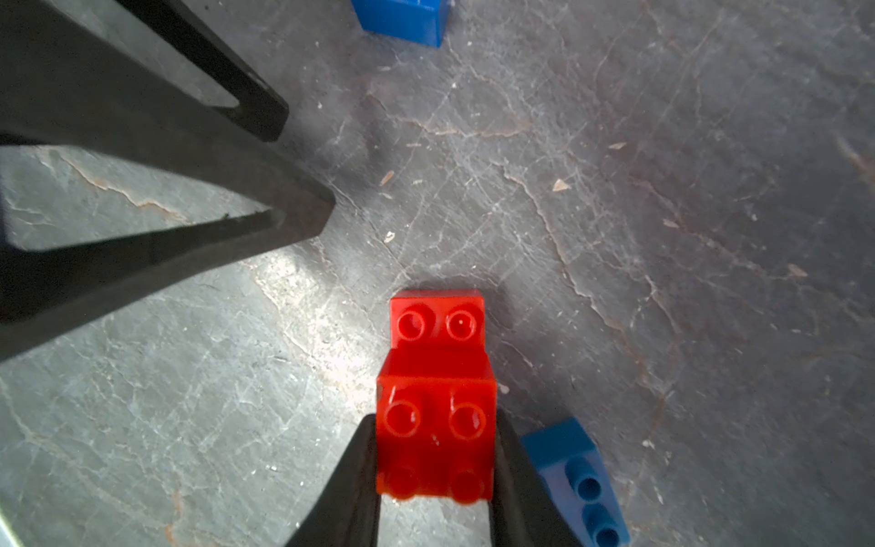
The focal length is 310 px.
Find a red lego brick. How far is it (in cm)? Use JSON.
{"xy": [435, 380], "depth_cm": 8.4}
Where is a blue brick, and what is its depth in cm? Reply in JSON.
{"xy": [411, 19], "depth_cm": 10.6}
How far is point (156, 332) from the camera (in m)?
0.129
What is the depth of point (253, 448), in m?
0.129
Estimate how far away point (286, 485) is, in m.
0.128
